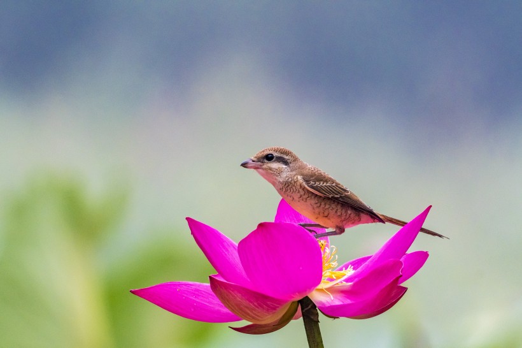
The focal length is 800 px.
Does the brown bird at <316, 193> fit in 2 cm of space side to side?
No.
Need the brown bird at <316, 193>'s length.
Estimated 19.6 cm.
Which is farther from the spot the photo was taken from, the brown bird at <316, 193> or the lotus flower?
The brown bird is further away.
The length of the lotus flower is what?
It measures roughly 21.5 cm.
